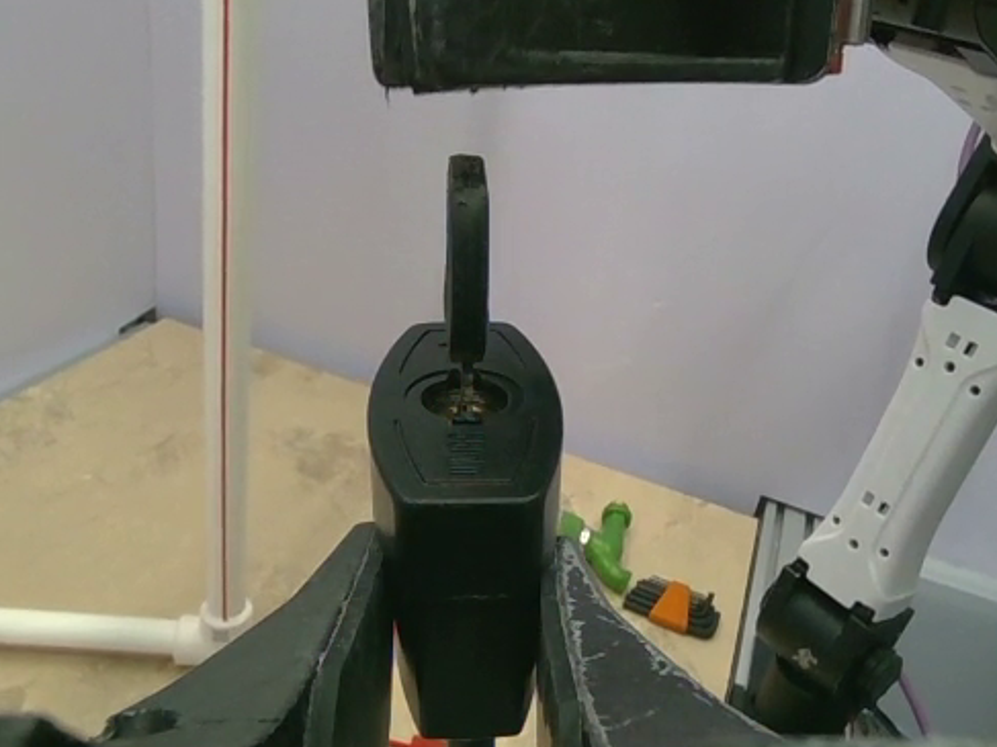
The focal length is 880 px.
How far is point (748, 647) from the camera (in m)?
0.709
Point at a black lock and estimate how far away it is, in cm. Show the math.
Location: (463, 418)
Edges: (373, 487), (557, 487)
Span in the image = 557 − 373 = 184 px
Real span ≈ 2.4 cm
Depth = focal length × real span / span in the image = 880 × 2.4 / 184 = 11.5 cm
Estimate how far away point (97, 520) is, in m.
0.710
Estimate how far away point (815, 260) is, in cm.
78.2
